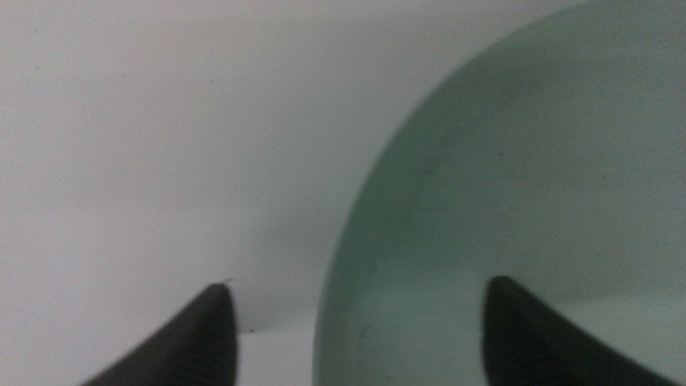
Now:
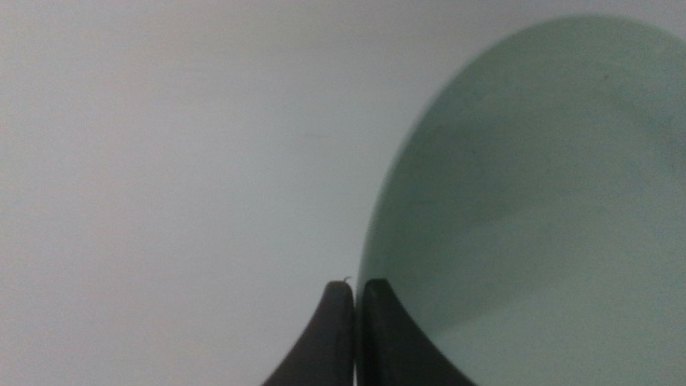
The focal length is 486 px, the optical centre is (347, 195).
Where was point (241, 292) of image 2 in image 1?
out of view
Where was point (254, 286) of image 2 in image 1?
out of view
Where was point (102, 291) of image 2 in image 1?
out of view
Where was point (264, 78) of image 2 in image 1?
out of view
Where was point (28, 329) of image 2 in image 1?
out of view
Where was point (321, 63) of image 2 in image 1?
out of view
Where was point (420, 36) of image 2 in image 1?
out of view
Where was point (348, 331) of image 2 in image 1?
on the gripper
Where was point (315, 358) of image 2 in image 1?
on the gripper
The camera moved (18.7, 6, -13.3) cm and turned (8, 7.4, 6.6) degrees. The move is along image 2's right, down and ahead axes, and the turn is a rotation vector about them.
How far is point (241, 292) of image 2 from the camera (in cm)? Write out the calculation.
Match in image 1: out of view, so can't triangulate
Estimated depth ≈ 26.4 cm
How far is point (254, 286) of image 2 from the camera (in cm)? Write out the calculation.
Match in image 1: out of view, so can't triangulate
Estimated depth ≈ 26.6 cm
